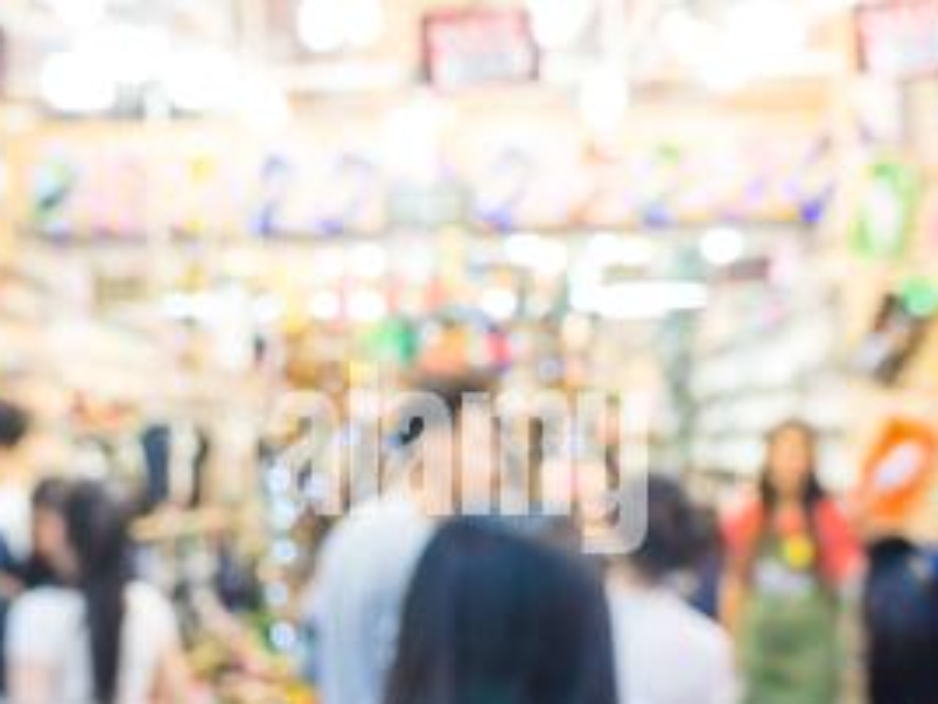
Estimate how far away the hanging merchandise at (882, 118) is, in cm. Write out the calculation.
Edges: (878, 79), (878, 148)
Real size ≈ 18.5 cm
Size in the image = 148 - 79 = 69 px
Focal length ≈ 1730 px
Distance from the camera = focal length * real size / size in the image = 1730 * 18.5 / 69 = 463.8 cm
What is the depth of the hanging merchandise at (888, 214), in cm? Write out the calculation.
Edges: (893, 161), (876, 256)
Real size ≈ 25.9 cm
Size in the image = sqrt((893 - 876)^2 + (256 - 161)^2) = 97 px
Distance from the camera = focal length * real size / size in the image = 1730 * 25.9 / 97 = 461.9 cm
